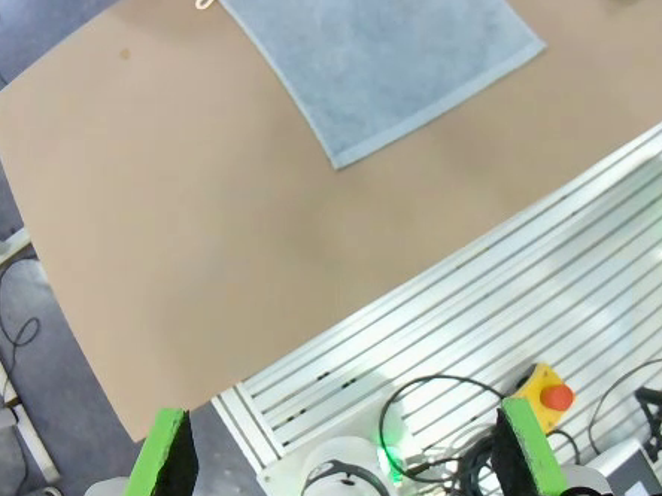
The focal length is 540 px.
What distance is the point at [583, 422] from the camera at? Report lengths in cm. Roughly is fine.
76 cm.
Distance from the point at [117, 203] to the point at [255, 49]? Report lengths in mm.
289 mm.
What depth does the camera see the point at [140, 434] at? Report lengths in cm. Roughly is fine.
68 cm.
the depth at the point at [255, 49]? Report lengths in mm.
723 mm.
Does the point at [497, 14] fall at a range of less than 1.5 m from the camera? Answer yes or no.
Yes.
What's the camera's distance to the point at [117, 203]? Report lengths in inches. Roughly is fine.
28 in.
